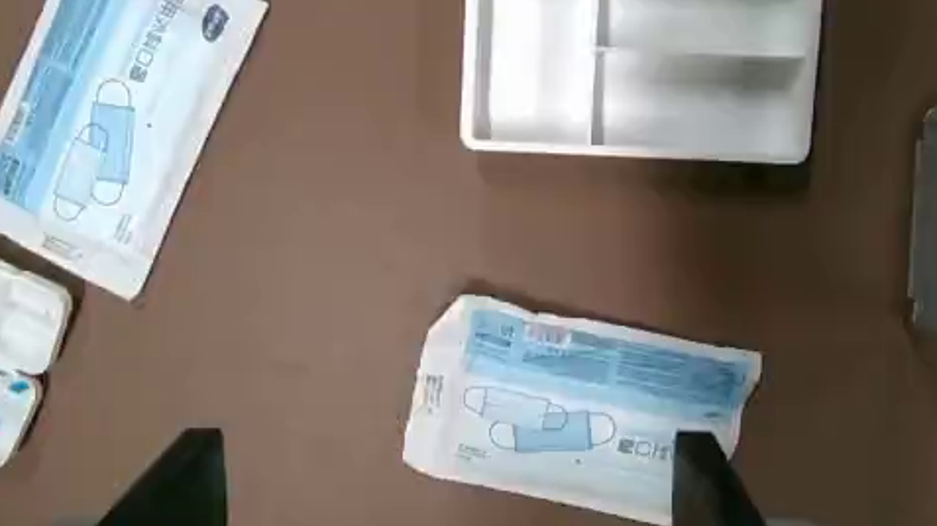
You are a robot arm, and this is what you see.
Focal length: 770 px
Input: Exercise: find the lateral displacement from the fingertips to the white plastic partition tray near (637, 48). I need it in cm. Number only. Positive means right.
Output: +10.2
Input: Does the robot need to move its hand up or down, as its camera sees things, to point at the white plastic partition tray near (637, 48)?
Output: up
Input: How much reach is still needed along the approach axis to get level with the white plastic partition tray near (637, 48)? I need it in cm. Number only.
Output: 39.9
